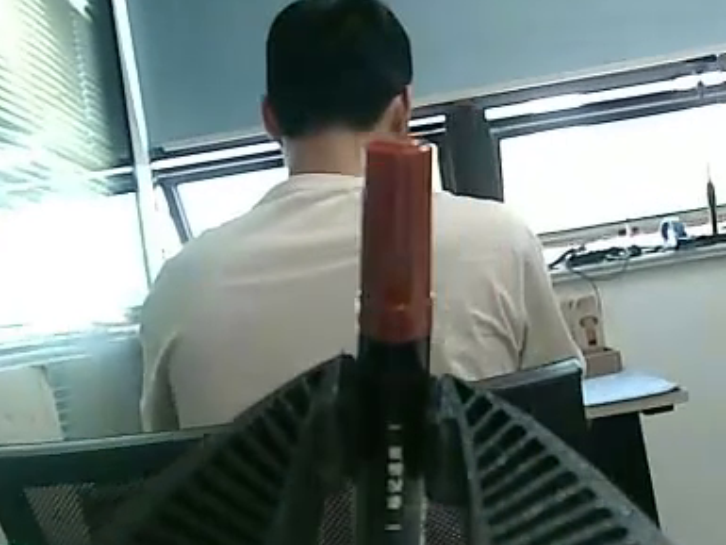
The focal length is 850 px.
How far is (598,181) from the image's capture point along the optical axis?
2.300 metres

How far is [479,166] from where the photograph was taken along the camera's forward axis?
218.4 centimetres

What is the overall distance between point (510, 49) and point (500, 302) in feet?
4.698

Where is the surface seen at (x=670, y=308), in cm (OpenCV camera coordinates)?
(81.7, 9.6, 220.7)

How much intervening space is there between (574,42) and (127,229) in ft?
4.014

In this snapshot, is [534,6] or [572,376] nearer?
[572,376]

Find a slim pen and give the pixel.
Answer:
[398, 225]

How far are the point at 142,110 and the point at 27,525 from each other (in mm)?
1659

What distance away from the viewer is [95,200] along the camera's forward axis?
1964 mm

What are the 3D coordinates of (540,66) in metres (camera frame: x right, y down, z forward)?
(0.462, -0.537, 2.180)

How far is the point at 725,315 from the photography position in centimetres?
219.1

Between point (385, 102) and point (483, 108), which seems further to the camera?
point (483, 108)

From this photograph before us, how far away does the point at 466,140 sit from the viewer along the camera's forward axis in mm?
2187

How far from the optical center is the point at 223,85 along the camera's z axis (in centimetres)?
224.9

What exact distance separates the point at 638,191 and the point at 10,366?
1604 mm

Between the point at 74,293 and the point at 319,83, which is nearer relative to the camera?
the point at 319,83

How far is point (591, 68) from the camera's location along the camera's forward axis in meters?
2.170

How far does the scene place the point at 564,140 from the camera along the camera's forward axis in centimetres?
230.7
